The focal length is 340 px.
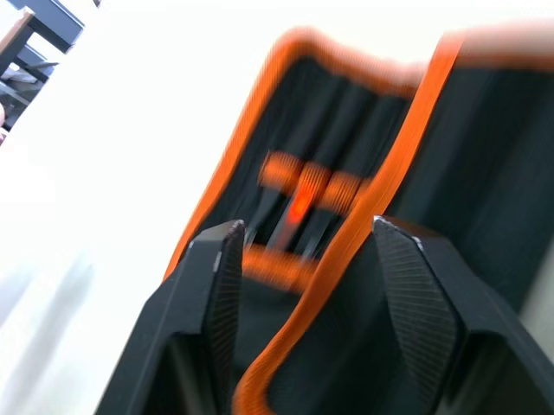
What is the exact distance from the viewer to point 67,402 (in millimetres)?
173

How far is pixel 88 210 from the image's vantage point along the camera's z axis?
26.4cm

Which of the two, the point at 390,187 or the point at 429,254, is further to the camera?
the point at 390,187

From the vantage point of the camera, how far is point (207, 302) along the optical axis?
0.061 metres

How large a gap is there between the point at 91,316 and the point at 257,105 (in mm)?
156

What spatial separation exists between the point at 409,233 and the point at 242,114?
0.120 m

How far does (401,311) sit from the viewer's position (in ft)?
0.264

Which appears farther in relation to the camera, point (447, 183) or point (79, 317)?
point (79, 317)

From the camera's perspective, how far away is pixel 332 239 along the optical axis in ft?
0.415

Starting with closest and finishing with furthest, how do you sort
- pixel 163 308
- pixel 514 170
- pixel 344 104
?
1. pixel 163 308
2. pixel 514 170
3. pixel 344 104

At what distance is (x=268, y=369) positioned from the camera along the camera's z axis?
11.4 cm

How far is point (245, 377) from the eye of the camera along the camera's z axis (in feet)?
0.374

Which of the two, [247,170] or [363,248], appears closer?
[363,248]

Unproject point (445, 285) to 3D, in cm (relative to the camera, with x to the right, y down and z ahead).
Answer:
(3.1, 1.5, 6.2)

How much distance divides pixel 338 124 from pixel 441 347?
0.353ft

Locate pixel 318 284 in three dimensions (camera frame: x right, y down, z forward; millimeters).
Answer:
(14, 28, 120)

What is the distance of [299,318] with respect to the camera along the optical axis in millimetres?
117

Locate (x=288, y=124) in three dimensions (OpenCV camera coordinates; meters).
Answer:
(0.005, -0.039, 0.164)

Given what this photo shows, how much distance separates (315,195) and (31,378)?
8.07 inches

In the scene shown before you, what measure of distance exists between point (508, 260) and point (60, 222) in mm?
312

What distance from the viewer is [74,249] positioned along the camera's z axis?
9.73 inches

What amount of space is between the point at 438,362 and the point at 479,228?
0.058 metres

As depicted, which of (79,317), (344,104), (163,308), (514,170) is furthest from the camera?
(79,317)
